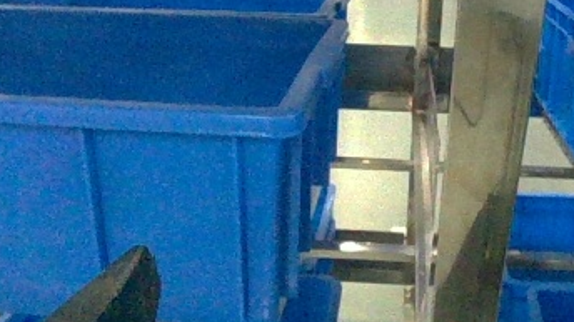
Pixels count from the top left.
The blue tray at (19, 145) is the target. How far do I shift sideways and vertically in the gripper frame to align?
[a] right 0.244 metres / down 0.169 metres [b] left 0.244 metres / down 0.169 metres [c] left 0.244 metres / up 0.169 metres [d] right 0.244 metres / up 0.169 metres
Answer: b
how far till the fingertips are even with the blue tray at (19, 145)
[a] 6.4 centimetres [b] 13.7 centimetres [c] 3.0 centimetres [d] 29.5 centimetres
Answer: d
